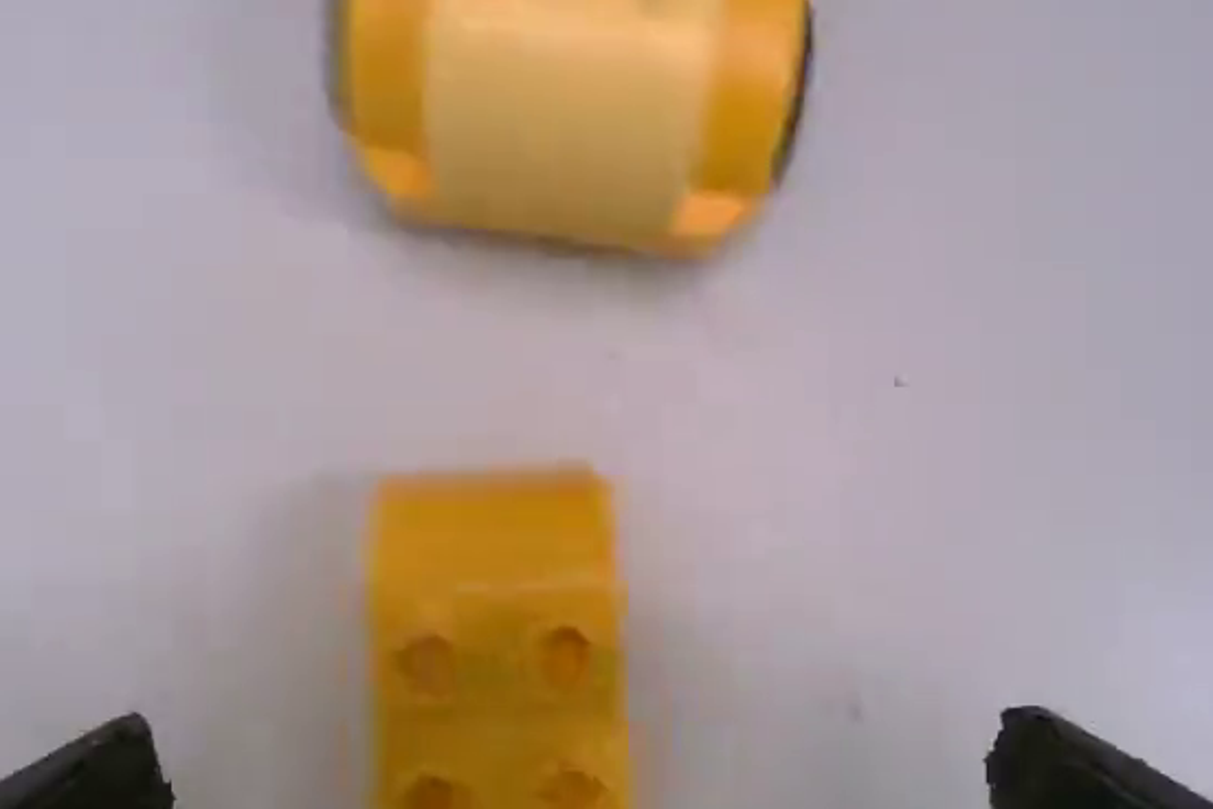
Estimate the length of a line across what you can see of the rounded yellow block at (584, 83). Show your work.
Physical span ≈ 5.9 cm
Endpoints: (335, 83), (803, 83)
Span in the image = 803 - 335 = 468 px
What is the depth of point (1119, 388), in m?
0.135
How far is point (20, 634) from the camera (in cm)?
12.1
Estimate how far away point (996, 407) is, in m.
0.133
